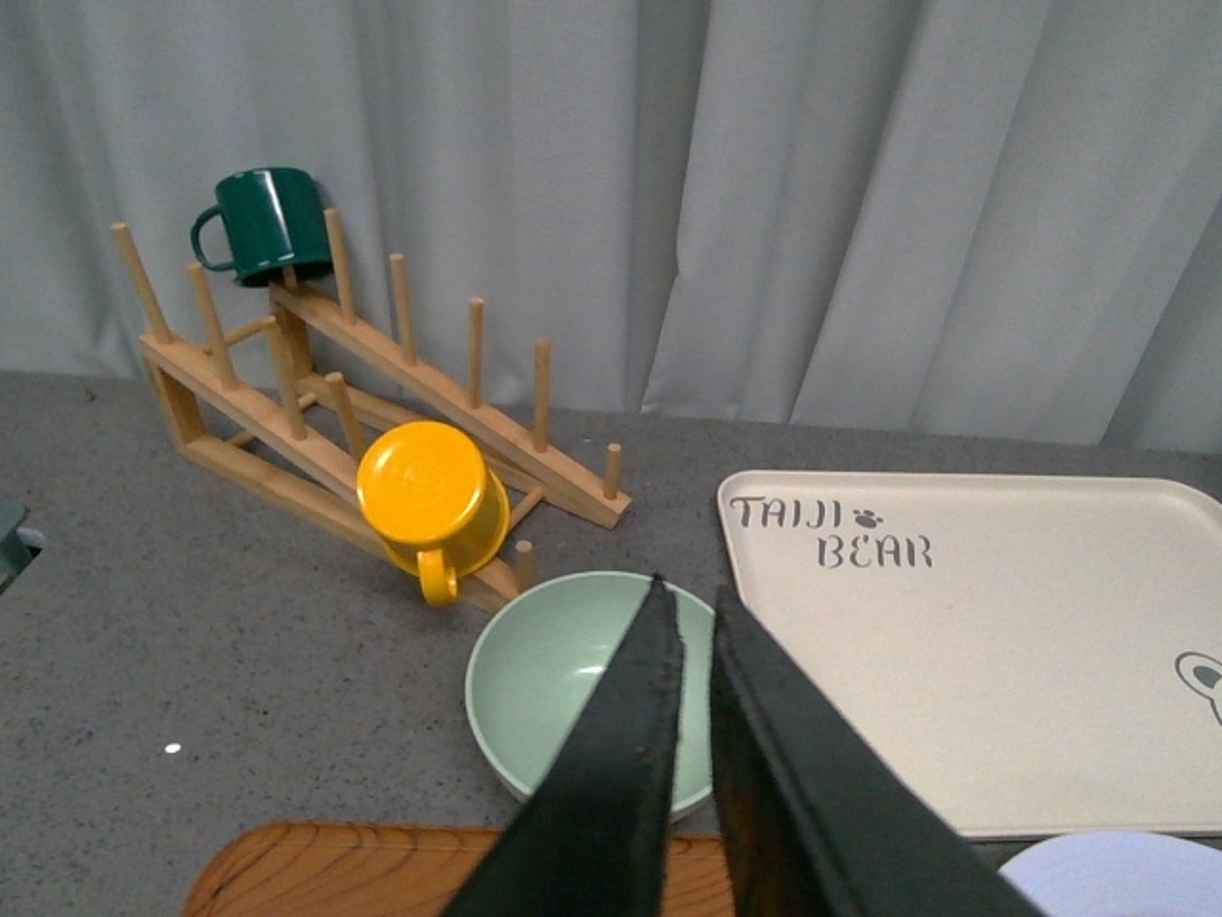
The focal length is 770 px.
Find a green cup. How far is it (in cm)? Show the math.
Position in the image: (270, 209)
Endpoints: (248, 170), (267, 285)
Size in the image = sqrt((267 - 248)^2 + (285 - 170)^2) = 117 px
True size ≈ 7.9 cm
Depth = focal length * true size / size in the image = 770 * 7.9 / 117 = 52.0 cm
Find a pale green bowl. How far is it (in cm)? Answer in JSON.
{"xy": [541, 658], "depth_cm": 39.5}
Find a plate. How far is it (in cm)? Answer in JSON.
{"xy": [1096, 874], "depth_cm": 32.8}
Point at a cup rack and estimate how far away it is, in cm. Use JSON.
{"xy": [188, 373], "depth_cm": 48.2}
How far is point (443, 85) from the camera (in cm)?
50.2
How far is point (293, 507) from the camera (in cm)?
51.3
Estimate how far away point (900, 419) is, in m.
0.643
